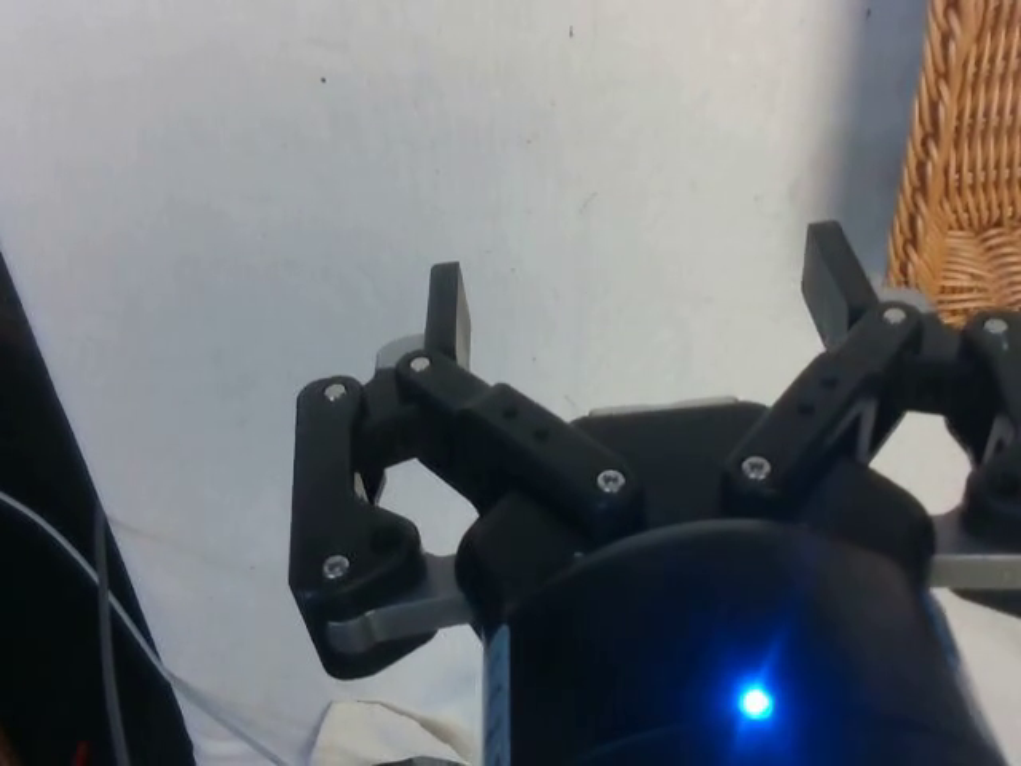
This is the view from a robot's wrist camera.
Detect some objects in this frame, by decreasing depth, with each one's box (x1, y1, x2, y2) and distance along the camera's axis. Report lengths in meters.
white cloth: [309, 701, 477, 766], 0.799 m
brown wicker basket: [889, 0, 1021, 326], 0.465 m

